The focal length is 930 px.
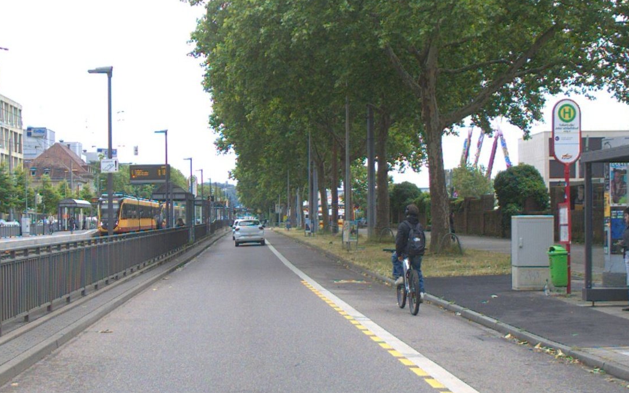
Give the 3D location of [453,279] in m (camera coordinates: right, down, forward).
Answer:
(3.45, 1.98, 23.59)

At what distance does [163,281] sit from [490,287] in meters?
8.55

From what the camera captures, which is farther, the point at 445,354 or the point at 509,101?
the point at 509,101

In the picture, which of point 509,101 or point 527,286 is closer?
point 527,286

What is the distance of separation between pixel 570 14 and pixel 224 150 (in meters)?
34.8

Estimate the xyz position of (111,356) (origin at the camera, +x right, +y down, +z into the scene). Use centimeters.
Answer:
(-232, 174, 1053)

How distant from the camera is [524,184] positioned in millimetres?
52171

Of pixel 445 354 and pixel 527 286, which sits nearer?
pixel 445 354

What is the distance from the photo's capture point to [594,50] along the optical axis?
35.9 metres

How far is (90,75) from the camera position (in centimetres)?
2087

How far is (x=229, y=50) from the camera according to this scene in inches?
1357

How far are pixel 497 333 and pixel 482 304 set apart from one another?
9.58ft

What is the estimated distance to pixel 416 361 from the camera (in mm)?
10760

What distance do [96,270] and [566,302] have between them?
8631mm

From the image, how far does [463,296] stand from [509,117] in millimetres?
30736

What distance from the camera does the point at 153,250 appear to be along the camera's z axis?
1122 inches

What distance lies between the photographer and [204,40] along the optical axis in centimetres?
3236

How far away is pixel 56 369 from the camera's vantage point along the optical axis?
31.0ft

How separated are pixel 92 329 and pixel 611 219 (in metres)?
9.83

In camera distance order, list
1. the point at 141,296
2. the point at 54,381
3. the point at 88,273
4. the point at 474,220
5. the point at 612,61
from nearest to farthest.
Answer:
the point at 54,381 < the point at 88,273 < the point at 141,296 < the point at 612,61 < the point at 474,220

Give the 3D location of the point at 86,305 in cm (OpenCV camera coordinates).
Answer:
(-385, 176, 1551)

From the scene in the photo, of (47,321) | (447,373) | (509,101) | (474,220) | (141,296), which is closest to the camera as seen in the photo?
(447,373)

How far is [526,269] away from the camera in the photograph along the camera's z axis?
1924 cm
